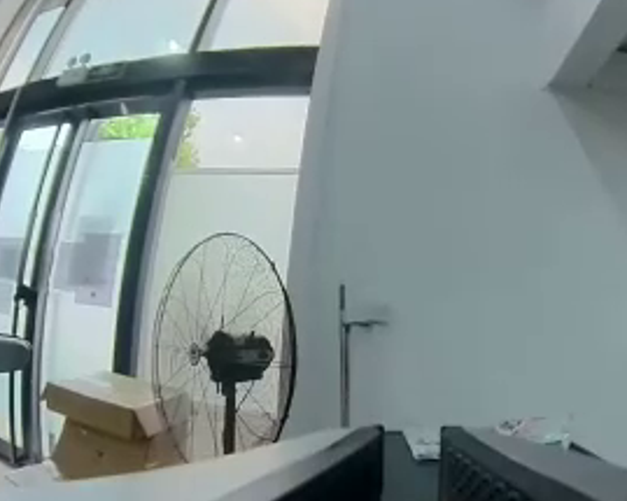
<question>the spot at (187, 19) further than 480 centimetres from cam</question>
<answer>No.</answer>
<question>How far off is the spot at (432, 110) from whoever took this picture? Don't use digits.</question>
<answer>One hundred forty-five centimetres.</answer>
<question>Tell me how far into the scene the spot at (420, 387) sits, measured from the camera. Don't use digits.</question>
<answer>One hundred twenty-four centimetres.</answer>
<question>the spot at (413, 94) vs the spot at (623, 376), which is further away</question>
<answer>The spot at (413, 94).</answer>
